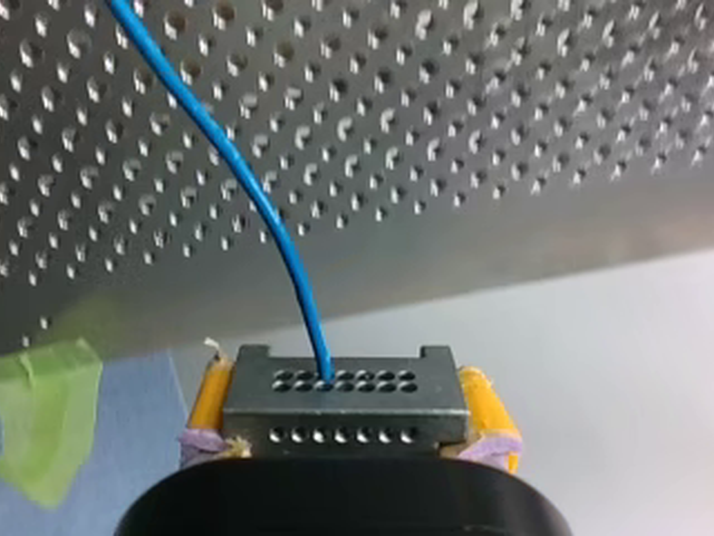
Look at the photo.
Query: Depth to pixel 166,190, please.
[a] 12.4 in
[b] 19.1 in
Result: [a]
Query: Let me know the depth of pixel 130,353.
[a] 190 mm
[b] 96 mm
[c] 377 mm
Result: [c]
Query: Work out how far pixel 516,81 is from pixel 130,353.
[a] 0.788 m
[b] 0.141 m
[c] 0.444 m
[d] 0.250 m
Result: [d]
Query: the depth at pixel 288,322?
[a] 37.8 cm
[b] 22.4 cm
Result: [a]
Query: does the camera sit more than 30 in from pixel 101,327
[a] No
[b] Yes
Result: [a]
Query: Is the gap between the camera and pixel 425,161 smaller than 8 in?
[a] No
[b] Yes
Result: [a]
